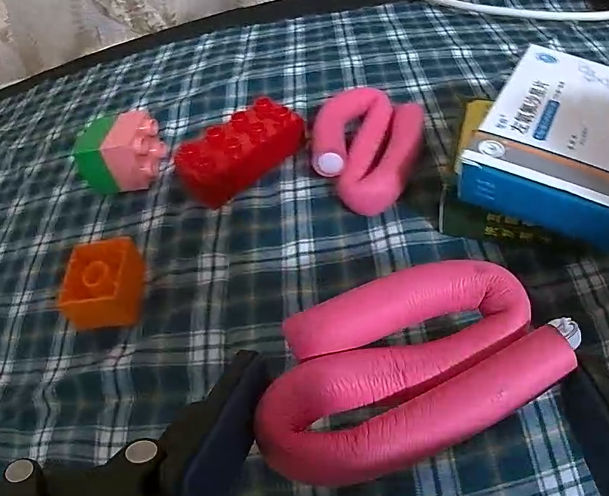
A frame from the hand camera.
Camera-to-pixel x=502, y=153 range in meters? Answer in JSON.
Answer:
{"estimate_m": 0.142}
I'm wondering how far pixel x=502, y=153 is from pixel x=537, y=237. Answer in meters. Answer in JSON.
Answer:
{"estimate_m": 0.049}
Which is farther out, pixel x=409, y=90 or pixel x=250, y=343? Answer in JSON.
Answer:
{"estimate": "pixel x=409, y=90"}
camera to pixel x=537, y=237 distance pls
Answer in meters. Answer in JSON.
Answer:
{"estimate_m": 0.170}
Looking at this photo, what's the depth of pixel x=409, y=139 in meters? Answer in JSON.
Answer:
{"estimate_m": 0.203}
